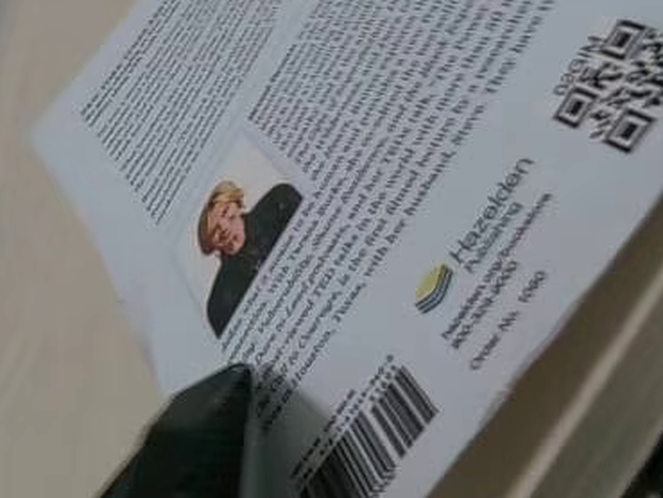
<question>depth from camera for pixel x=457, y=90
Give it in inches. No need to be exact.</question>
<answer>4 inches</answer>
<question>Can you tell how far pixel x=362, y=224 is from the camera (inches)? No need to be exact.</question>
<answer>4 inches</answer>
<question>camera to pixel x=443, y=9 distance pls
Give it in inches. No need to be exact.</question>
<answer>5 inches</answer>
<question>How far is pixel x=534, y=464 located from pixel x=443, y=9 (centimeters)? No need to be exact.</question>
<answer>7 centimeters</answer>
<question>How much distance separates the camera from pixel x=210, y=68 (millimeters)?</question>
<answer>166 millimeters</answer>
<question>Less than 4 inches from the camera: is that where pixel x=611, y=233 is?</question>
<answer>Yes</answer>
